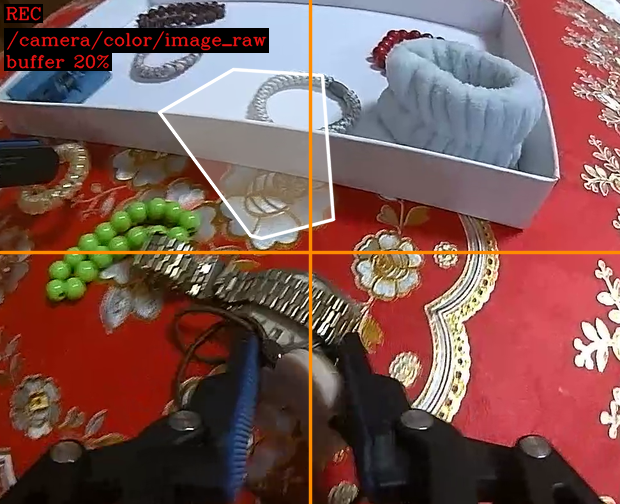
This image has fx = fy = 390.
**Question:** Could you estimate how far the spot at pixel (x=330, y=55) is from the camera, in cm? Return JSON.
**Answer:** {"result_cm": 24}

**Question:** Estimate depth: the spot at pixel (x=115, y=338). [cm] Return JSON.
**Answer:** {"result_cm": 14}

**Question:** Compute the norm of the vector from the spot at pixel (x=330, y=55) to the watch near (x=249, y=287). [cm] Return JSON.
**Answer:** {"result_cm": 18}

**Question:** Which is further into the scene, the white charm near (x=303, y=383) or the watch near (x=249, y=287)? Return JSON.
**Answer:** {"result": "watch"}

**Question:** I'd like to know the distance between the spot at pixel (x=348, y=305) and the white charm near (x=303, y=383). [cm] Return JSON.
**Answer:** {"result_cm": 4}

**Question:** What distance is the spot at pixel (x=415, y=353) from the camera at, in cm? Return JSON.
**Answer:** {"result_cm": 14}

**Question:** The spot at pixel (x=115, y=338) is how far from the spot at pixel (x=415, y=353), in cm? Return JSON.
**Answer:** {"result_cm": 11}

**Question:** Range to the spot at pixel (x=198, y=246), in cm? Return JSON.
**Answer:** {"result_cm": 16}

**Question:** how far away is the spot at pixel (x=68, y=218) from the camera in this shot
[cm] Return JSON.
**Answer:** {"result_cm": 17}

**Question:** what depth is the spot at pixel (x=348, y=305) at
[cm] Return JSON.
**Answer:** {"result_cm": 13}

